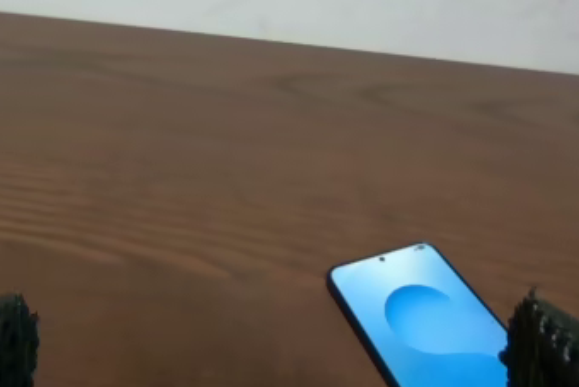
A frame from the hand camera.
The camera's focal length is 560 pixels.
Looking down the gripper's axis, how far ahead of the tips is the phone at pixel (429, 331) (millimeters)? It's 141 mm.
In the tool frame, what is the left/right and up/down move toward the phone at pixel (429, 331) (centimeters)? Move 8.0 cm to the right and 14.8 cm down.
